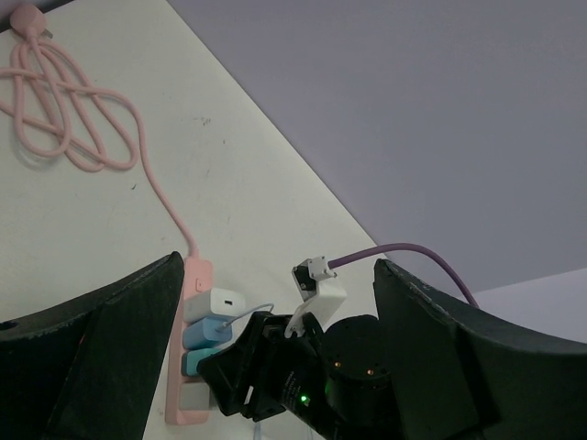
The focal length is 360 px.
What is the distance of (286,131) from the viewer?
0.823m

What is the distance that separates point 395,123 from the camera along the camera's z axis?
75.4 cm

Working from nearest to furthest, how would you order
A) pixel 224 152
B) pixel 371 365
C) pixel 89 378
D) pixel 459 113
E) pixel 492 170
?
pixel 89 378, pixel 371 365, pixel 224 152, pixel 459 113, pixel 492 170

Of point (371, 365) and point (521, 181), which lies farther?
point (521, 181)

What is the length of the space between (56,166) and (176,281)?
36.8 cm

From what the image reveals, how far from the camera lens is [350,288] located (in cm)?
84.2

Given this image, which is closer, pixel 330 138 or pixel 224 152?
pixel 224 152

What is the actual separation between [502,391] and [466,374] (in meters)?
0.012

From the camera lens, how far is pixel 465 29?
0.604 meters

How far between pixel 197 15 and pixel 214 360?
2.063ft

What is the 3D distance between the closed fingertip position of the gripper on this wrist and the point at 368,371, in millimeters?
133

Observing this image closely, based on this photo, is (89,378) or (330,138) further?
(330,138)

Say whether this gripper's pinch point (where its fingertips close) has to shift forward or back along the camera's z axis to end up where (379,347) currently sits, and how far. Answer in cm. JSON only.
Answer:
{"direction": "forward", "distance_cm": 10.2}

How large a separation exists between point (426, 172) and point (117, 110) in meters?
0.643

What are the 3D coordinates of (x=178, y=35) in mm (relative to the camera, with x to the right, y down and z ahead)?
(-213, -350, 665)

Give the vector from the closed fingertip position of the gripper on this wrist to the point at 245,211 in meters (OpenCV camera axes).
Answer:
(-0.078, -0.038, 0.496)

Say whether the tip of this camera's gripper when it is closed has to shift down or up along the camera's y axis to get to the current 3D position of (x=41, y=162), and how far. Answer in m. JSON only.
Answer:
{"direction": "up", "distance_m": 0.085}

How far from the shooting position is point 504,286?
1.051 metres

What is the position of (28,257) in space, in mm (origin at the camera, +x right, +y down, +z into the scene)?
(-268, 35, 362)

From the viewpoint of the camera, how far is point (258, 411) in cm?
32.5

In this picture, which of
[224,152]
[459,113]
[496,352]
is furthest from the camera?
[459,113]

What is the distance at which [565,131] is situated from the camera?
69.2cm

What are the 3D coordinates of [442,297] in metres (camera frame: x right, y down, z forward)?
(0.043, 0.021, 0.101)

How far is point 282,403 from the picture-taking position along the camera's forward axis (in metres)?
0.324

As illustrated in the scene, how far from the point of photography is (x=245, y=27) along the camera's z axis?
0.678 meters

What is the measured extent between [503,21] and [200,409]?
29.09 inches

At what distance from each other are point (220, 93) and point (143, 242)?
0.372 meters
